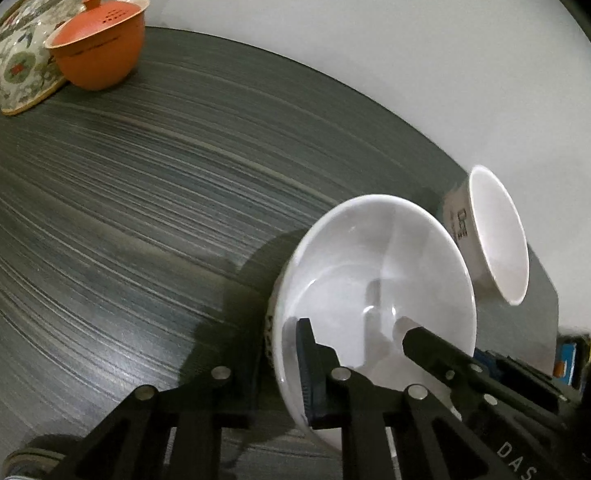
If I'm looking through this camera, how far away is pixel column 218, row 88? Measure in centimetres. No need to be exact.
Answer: Approximately 18 cm.
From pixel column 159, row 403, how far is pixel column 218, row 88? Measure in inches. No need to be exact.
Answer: Just about 8 in.
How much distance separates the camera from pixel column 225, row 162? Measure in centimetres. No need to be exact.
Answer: Approximately 16 cm.
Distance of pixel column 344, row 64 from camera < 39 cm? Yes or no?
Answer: yes
